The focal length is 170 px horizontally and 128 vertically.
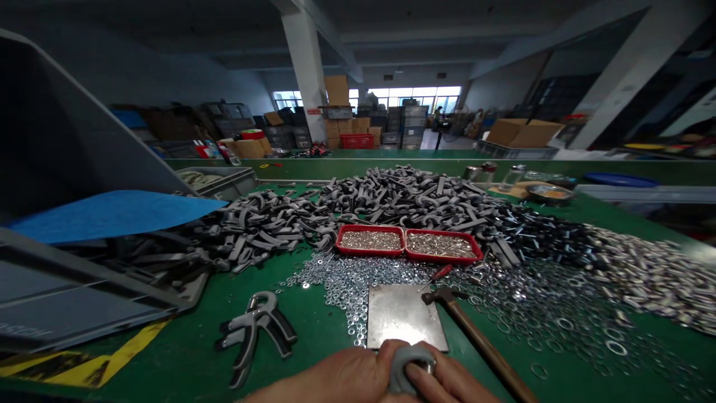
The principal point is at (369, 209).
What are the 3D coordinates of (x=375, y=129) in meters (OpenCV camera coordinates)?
(0.144, -2.446, 4.032)

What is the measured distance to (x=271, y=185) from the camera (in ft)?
3.39

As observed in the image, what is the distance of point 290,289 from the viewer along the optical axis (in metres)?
0.44

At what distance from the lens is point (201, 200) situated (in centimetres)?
52.1

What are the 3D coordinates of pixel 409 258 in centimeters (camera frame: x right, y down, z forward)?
(11.8, 19.5, 50.2)

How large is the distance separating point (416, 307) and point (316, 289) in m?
0.24

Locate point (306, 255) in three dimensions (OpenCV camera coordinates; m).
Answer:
(-0.194, 0.199, 0.544)

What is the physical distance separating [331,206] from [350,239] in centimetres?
26.6

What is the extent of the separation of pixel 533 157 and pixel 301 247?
2.08 meters

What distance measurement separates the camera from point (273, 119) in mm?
4101

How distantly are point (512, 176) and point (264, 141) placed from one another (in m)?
2.06

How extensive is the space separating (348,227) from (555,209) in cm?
92.7

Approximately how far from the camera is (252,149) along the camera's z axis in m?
1.60

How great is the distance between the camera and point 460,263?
485 millimetres

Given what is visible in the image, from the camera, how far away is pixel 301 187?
1021 mm

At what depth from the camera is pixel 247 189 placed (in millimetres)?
1018

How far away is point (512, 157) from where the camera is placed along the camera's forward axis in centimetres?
152.4

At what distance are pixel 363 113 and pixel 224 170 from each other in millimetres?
7659
